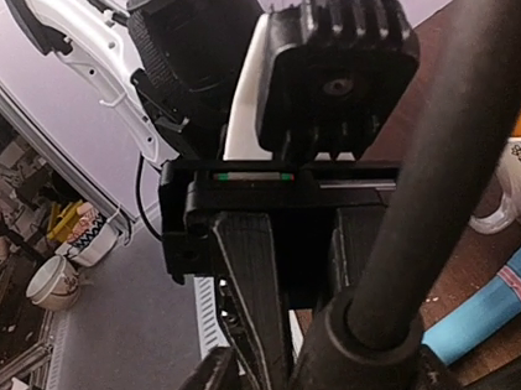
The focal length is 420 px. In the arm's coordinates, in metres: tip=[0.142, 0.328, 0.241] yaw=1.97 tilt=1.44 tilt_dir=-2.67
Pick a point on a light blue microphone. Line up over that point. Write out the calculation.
Light blue microphone: pixel (512, 287)
Spot straight below the gripper: below the picture
Offset right in the picture ≈ 0.049 m
Offset up in the picture ≈ 0.121 m
Picture right, in the arm's axes = (cos(yaw), sin(yaw)) = (cos(1.97), sin(1.97)) = (-0.389, 0.921)
Picture up, in the arm's axes = (-sin(yaw), cos(yaw)) = (-0.921, -0.389)
Move = offset right × picture right + offset up × picture up = 0.049 × (-0.389, 0.921) + 0.121 × (-0.921, -0.389) = (-0.131, -0.002) m
New position = tip + move = (0.142, 0.328) + (-0.131, -0.002) = (0.011, 0.326) m
Length of the move = √((-0.131)² + (-0.002)²) = 0.131 m
Lined up before moving (within 0.02 m)? 0.131 ≥ 0.02, so no
